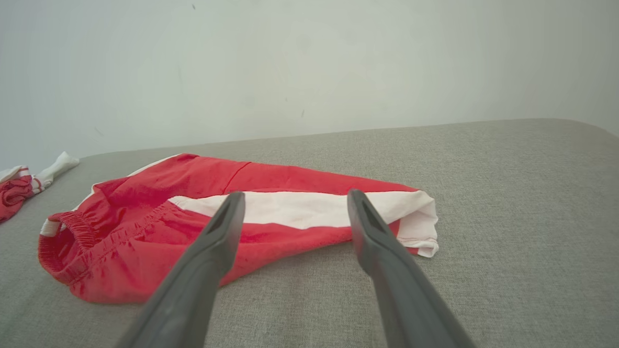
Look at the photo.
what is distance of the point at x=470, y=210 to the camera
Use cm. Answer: 23.4 cm.
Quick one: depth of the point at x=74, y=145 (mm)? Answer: 759 mm.
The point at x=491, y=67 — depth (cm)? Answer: 52.0 cm.
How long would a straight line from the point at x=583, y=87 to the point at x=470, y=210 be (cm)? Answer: 53.3 cm.
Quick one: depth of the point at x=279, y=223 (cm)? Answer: 21.4 cm.
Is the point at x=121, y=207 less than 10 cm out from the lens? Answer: No.
